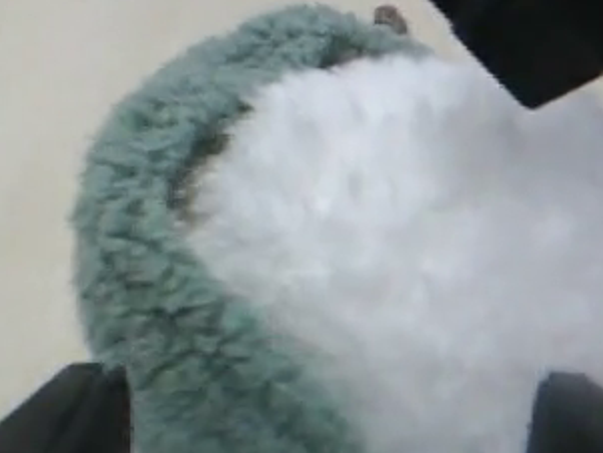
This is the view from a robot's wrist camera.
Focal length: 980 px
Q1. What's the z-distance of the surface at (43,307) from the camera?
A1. 36.1 cm

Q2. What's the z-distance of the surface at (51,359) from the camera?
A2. 34.5 cm

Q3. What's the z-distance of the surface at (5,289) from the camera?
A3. 36.7 cm

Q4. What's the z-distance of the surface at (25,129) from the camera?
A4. 42.9 cm

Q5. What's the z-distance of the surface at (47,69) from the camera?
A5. 45.7 cm

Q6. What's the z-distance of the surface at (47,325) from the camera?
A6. 35.6 cm

